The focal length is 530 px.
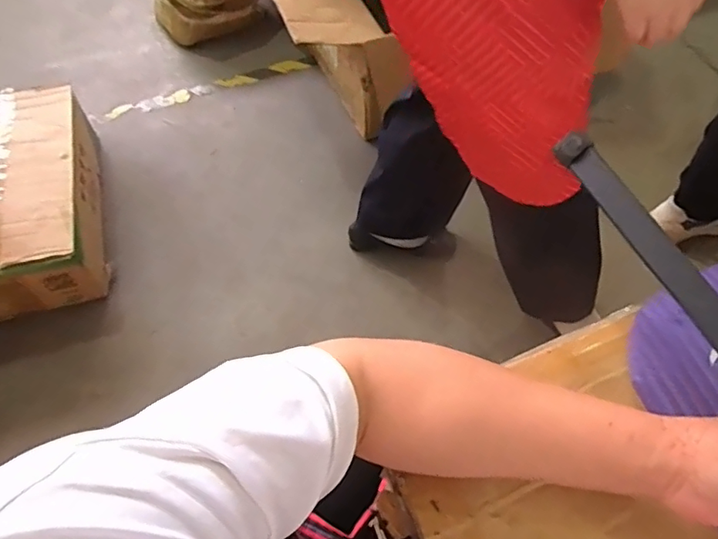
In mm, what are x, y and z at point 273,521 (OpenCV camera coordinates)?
(-39, 115, 241)

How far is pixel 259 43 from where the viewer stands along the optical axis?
1.725 metres

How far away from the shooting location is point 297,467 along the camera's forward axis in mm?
249

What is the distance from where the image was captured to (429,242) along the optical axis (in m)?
1.172

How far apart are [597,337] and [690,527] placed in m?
0.131

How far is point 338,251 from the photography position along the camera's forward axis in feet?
3.963

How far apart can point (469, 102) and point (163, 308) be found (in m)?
0.851

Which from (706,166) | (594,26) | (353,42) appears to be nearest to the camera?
(594,26)

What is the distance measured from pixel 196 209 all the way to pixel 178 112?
0.344 m

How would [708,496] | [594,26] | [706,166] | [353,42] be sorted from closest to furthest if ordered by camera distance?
[708,496] → [594,26] → [706,166] → [353,42]

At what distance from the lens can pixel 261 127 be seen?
140.6cm

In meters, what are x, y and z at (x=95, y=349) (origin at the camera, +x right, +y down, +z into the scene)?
(-0.561, 0.171, 1.158)

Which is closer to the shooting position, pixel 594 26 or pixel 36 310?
pixel 594 26

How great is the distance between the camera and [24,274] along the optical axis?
1.023m

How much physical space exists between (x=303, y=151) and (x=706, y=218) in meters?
0.932

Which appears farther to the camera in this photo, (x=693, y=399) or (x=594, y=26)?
(x=594, y=26)

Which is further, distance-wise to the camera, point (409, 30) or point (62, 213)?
point (62, 213)

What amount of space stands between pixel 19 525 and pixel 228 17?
1701 mm

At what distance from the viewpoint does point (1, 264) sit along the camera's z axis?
3.343 ft

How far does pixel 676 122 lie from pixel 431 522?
1.502 meters

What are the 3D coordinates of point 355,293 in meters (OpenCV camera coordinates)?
(-0.006, 0.055, 1.183)

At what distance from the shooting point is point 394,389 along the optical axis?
11.97 inches

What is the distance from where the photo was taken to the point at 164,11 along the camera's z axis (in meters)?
1.602
